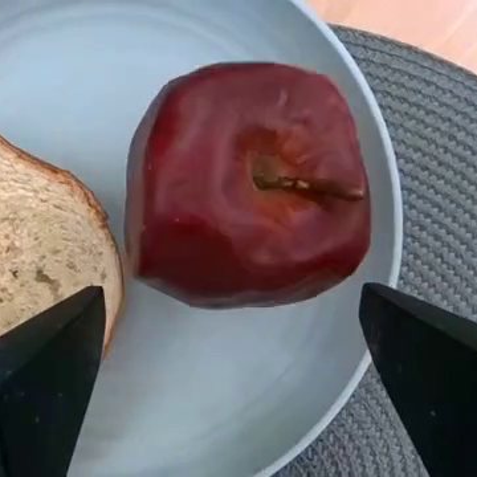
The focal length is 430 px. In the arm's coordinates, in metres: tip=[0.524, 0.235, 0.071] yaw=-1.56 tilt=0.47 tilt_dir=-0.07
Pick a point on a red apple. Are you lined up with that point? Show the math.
Red apple: pixel (247, 206)
Going straight down, the gripper lands at: (208, 298)
Offset right in the image ≈ 0.001 m
Offset up in the image ≈ 0.022 m
Image right, in the arm's axes = (cos(yaw), sin(yaw)) = (cos(-1.56), sin(-1.56)) = (0.011, -1.000)
Image up, in the arm's axes = (-sin(yaw), cos(yaw)) = (1.000, 0.011)
Move = offset right × image right + offset up × image up = 0.001 × (0.011, -1.000) + 0.022 × (1.000, 0.011) = (0.022, -0.001) m
New position = tip + move = (0.524, 0.235) + (0.022, -0.001) = (0.546, 0.234) m
Distance to move = √(0.022² + (-0.001)²) = 0.022 m
Lined up (within 0.02 m)? 0.022 ≥ 0.02, so no
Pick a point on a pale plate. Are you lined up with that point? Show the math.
Pale plate: pixel (225, 384)
Going straight down, the gripper lands at: (208, 298)
Offset right in the image ≈ 0.006 m
Offset up in the image ≈ -0.031 m
Image right, in the arm's axes = (cos(yaw), sin(yaw)) = (cos(-1.56), sin(-1.56)) = (0.011, -1.000)
Image up, in the arm's axes = (-sin(yaw), cos(yaw)) = (1.000, 0.011)
Move = offset right × image right + offset up × image up = 0.006 × (0.011, -1.000) + (-0.031) × (1.000, 0.011) = (-0.031, -0.006) m
New position = tip + move = (0.524, 0.235) + (-0.031, -0.006) = (0.493, 0.229) m
Distance to move = √((-0.031)² + (-0.006)²) = 0.032 m
Lined up (within 0.02 m)? 0.032 ≥ 0.02, so no
